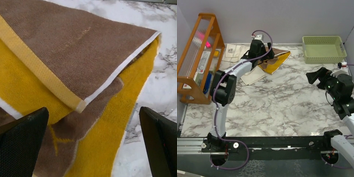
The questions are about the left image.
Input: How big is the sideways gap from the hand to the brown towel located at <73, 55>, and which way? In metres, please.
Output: left 0.024 m
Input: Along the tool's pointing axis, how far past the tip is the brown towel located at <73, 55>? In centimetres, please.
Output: 6.6 cm
